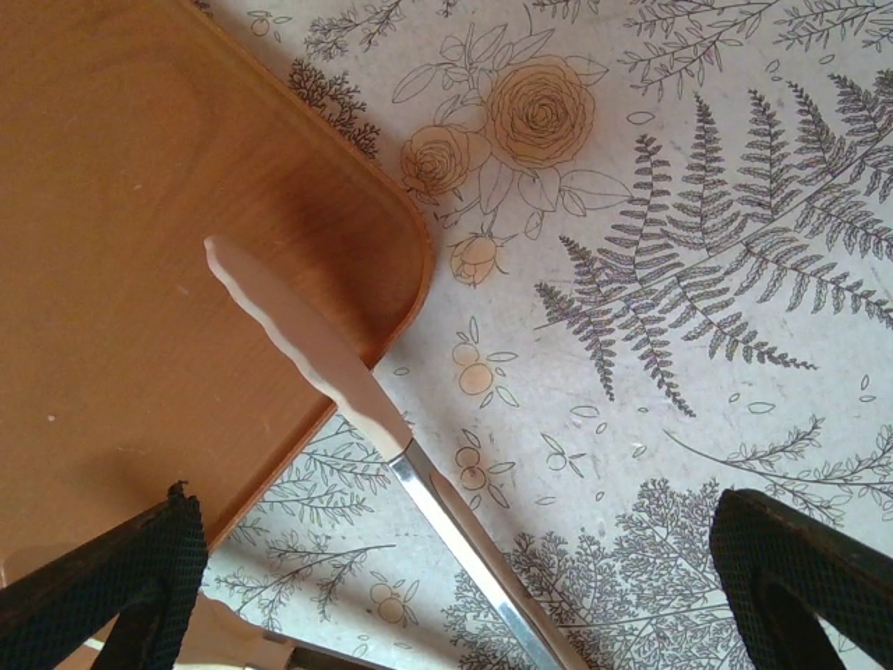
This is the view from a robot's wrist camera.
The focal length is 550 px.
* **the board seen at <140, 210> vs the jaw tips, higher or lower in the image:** Higher
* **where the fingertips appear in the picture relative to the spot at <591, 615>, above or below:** Above
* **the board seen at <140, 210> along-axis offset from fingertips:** 5.7 in
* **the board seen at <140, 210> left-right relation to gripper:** Left
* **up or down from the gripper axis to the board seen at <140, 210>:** Up
